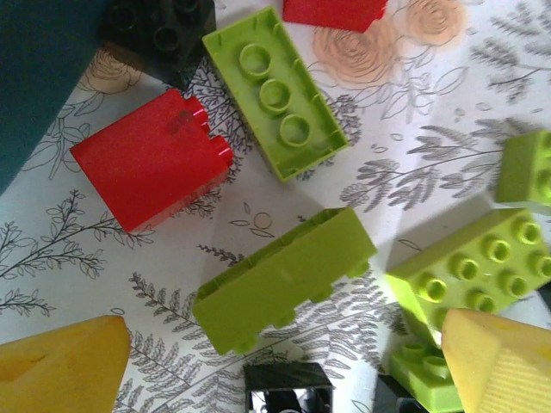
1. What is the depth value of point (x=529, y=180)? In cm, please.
Around 14.2 cm
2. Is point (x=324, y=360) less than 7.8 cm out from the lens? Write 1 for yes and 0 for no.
0
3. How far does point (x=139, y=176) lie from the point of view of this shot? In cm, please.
Around 10.6 cm
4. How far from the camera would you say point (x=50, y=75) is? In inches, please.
Around 4.2 in
